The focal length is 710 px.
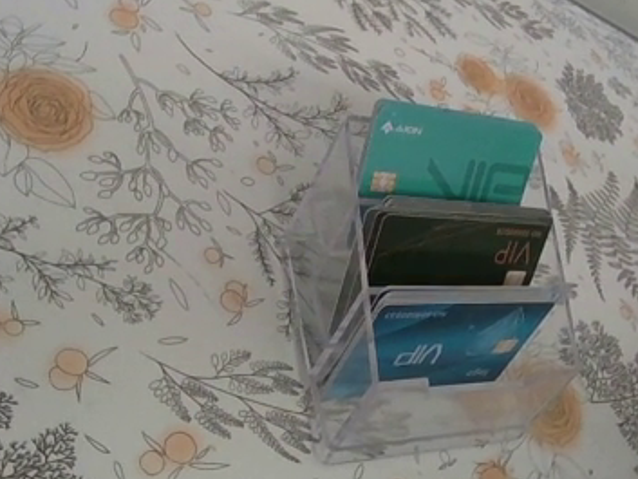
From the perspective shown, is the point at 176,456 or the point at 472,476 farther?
the point at 472,476

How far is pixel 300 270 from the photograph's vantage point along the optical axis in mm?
291

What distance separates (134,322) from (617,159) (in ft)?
1.111

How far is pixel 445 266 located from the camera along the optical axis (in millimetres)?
284

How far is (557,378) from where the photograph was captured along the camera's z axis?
350mm

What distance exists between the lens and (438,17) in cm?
43.7

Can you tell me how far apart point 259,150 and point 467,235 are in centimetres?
10.4

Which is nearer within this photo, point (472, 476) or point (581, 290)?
point (472, 476)

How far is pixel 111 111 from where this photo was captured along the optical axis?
0.976ft

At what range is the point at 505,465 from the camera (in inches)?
12.43

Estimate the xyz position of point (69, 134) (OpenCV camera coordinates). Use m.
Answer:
(-0.101, -0.042, 0.284)

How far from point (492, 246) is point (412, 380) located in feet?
0.207

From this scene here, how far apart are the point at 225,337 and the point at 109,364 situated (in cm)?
4.6

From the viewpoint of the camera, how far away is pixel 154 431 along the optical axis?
25.1cm

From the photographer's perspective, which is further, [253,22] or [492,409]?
[253,22]

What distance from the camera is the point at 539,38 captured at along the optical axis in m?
0.482

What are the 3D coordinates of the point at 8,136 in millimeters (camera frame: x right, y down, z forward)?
(-120, -40, 271)

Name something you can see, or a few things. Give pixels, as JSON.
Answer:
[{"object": "clear acrylic stand", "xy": [438, 295]}]
